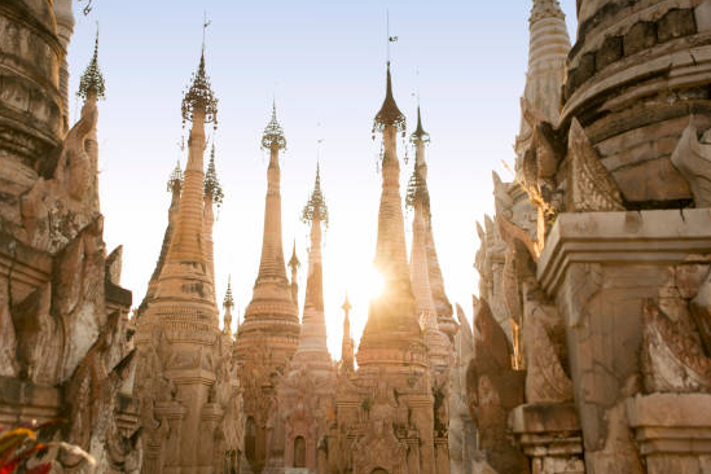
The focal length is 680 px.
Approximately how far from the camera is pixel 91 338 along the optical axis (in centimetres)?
573

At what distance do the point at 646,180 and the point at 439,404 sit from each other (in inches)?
580

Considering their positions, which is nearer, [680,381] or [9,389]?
[680,381]

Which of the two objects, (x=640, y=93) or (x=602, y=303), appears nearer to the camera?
(x=602, y=303)

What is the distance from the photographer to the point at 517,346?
5.05 meters

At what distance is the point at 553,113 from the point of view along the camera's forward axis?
34.8 ft

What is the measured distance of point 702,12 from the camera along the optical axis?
14.9ft

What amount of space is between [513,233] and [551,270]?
0.85 meters

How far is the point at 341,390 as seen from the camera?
59.3 feet

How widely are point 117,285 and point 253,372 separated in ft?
78.4

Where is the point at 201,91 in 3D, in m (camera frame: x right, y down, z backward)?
(-5.00, -4.72, -22.17)

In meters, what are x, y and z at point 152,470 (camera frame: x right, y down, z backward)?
(-4.62, 5.31, -15.40)

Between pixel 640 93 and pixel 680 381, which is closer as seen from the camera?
pixel 680 381

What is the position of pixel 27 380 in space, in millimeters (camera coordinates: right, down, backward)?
(-2402, 1049, -4968)

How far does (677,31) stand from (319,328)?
2317cm

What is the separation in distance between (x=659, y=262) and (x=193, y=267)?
654 inches

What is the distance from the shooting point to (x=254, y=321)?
31.2 meters

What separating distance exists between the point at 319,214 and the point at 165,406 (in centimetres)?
2278

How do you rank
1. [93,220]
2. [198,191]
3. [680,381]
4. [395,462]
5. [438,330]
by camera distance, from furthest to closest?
1. [438,330]
2. [198,191]
3. [395,462]
4. [93,220]
5. [680,381]

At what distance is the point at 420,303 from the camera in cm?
2533

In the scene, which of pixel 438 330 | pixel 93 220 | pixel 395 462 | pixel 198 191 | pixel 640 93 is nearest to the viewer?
pixel 640 93

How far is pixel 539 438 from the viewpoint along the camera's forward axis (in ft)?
12.3

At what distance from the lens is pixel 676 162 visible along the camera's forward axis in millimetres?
4078
